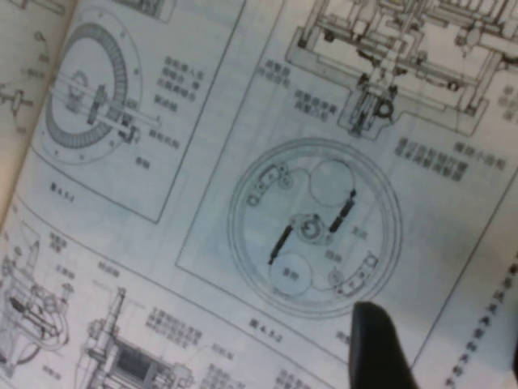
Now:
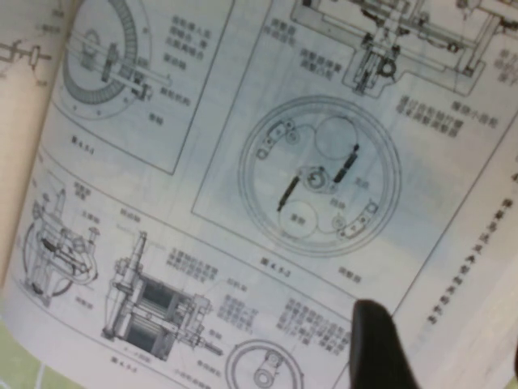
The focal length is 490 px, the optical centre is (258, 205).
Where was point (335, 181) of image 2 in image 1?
[331, 230]
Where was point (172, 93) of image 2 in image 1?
[161, 136]
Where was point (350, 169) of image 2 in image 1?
[347, 217]
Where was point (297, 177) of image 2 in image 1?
[290, 226]
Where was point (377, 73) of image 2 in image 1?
[374, 114]
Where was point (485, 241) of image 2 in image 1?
[500, 299]
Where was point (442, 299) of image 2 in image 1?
[455, 370]
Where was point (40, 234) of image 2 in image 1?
[8, 293]
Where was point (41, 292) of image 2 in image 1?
[5, 361]
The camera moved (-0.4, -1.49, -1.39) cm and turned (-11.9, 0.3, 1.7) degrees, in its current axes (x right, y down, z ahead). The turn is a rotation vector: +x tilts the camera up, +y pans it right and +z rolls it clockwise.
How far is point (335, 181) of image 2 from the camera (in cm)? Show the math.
In image 1: (331, 230)
Lens distortion: small
With the camera's turn undone = (331, 230) rotated by (11.9, -0.3, -1.7) degrees = (328, 125)
Shift in y = 125 - 181 = -56 px
Pixels from centre = 125 - 205 = -80 px
Depth = (focal length × move down - pixels from centre × move ahead) / shift = (490 × (-1.49) - (-80) × (-1.39)) / (-56) = (-730.1 - 111.2) / (-56) = -841.3 / (-56) = 15.0 cm
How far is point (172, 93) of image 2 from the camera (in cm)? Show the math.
In image 1: (161, 136)
Lens distortion: small
With the camera's turn undone = (161, 136) rotated by (11.9, -0.3, -1.7) degrees = (149, 31)
Shift in y = 31 - 93 = -62 px
Pixels from centre = 31 - 205 = -174 px
Depth = (focal length × move down - pixels from centre × move ahead) / shift = (490 × (-1.49) - (-174) × (-1.39)) / (-62) = (-730.1 - 241.86) / (-62) = -971.96 / (-62) = 15.7 cm
